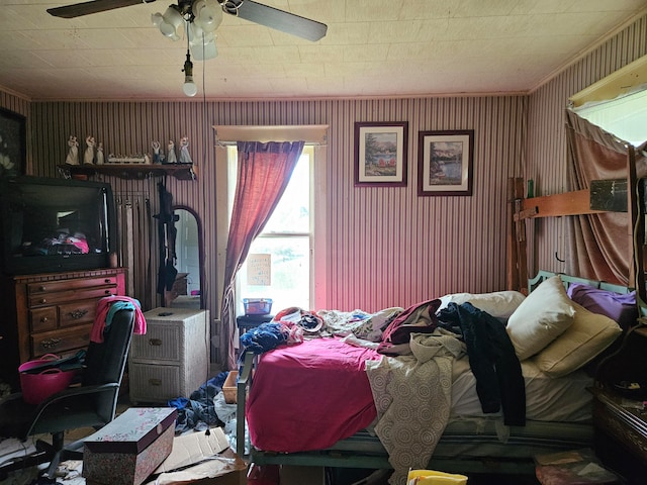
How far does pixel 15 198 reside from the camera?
8.47 ft

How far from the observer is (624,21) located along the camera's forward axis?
2.07 metres

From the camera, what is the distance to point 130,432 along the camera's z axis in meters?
1.63

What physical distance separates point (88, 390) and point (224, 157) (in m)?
2.25

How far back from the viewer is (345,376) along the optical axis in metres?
1.90

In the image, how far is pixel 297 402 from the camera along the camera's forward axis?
1.88 m

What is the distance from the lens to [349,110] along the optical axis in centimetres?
330

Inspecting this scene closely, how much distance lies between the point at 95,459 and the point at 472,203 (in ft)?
10.8

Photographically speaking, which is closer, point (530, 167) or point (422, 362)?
point (422, 362)

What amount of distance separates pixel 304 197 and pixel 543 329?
2.28 m

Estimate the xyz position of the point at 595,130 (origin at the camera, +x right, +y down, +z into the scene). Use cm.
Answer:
(181, -74, 229)

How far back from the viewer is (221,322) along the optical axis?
3371 millimetres

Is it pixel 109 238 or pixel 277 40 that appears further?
pixel 109 238

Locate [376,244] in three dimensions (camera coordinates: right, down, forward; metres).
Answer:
(0.51, 0.01, 3.35)

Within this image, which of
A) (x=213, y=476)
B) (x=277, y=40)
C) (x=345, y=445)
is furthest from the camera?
(x=277, y=40)

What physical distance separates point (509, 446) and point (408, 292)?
1.65 m

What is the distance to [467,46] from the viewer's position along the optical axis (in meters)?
2.36

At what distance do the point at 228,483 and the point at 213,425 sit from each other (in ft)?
3.84

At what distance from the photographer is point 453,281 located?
333 cm

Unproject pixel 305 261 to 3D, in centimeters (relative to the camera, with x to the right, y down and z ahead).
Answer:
(-18, 19, 346)

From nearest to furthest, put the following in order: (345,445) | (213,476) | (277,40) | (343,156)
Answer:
(213,476), (345,445), (277,40), (343,156)

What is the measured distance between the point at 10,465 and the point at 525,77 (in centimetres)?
448

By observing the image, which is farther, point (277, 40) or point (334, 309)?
point (334, 309)
